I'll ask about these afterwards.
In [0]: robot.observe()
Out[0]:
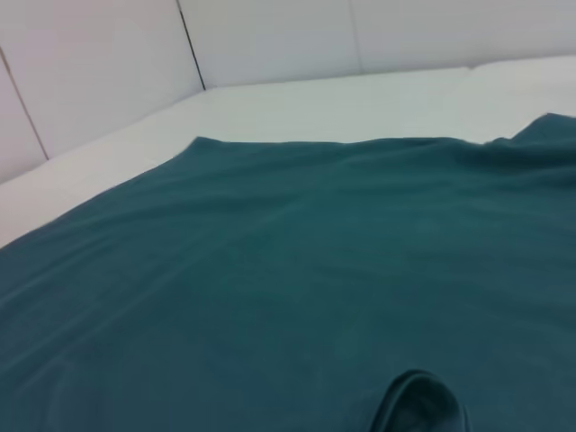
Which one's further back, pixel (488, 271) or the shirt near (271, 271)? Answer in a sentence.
The shirt near (271, 271), it's more distant.
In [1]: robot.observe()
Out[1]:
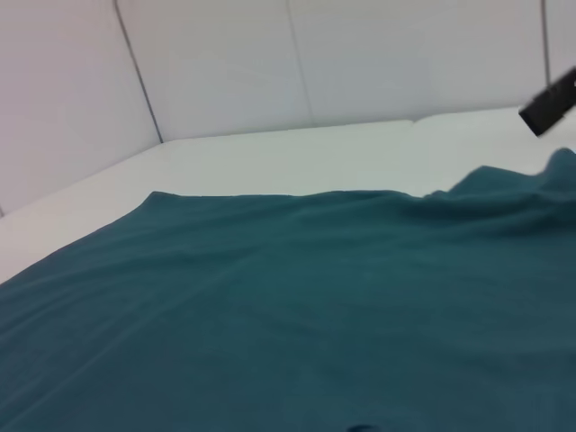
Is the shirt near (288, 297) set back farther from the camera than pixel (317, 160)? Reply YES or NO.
NO
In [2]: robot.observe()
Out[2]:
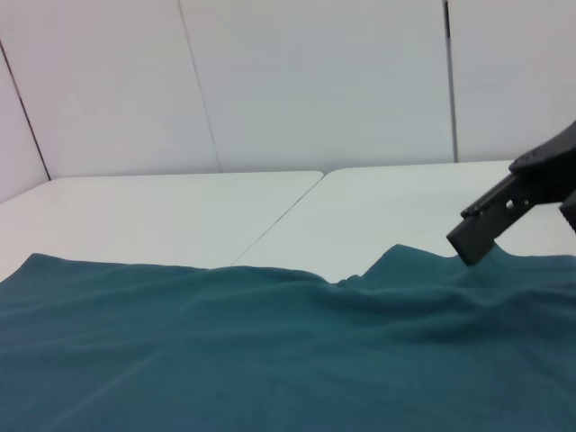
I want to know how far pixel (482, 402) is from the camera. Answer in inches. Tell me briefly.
Looks like 13.6 inches.
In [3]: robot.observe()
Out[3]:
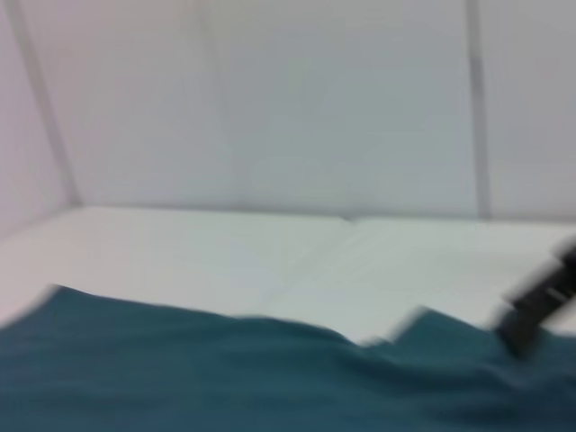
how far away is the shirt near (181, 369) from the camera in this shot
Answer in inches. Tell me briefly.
About 19.9 inches from the camera.
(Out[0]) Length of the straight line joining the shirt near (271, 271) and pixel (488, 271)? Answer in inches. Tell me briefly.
About 6.0 inches apart.
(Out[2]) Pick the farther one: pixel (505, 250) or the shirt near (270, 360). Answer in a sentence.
That's pixel (505, 250).
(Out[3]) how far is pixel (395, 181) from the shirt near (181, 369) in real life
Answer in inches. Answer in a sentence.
They're about 17.1 inches apart.
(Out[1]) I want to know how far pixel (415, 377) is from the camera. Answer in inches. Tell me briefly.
About 12.7 inches from the camera.
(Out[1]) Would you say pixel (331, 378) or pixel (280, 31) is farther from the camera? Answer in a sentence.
That would be pixel (280, 31).
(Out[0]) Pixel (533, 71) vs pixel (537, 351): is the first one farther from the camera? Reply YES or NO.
YES
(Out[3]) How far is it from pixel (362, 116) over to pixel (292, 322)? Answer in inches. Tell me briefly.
Around 14.2 inches, point to point.
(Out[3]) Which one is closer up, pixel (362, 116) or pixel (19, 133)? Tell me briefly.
Closer: pixel (362, 116)
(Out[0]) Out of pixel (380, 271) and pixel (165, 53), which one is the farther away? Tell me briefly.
pixel (165, 53)
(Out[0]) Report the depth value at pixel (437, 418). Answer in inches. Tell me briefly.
Around 10.2 inches.
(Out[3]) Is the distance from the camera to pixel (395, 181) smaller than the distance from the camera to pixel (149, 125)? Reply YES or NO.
YES
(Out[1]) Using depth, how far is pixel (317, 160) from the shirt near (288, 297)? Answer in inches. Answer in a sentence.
I get 15.1 inches.
